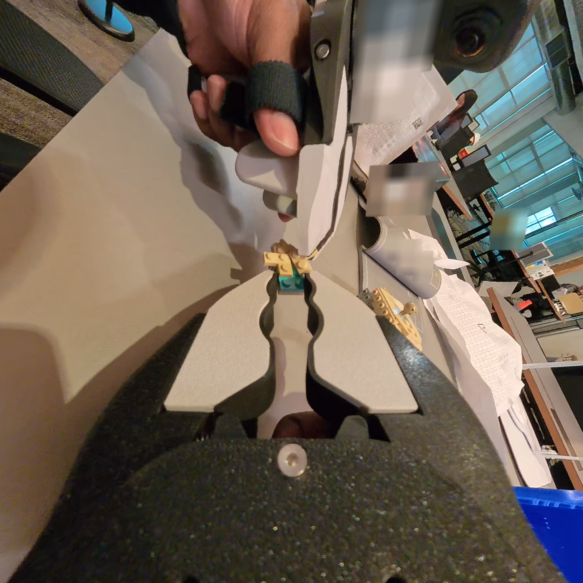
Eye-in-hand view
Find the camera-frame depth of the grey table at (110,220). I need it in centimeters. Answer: The camera is 13.3 centimeters from the grey table at (110,220).
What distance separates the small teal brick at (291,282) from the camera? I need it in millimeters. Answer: Looks like 139 millimeters.
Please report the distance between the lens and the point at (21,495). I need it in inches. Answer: I'd say 3.2 inches.
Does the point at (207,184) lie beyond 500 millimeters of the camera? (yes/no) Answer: No.
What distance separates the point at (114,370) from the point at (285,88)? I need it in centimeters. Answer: Roughly 15.2 centimeters in a straight line.
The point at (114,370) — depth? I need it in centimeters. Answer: Its depth is about 10.9 centimeters.
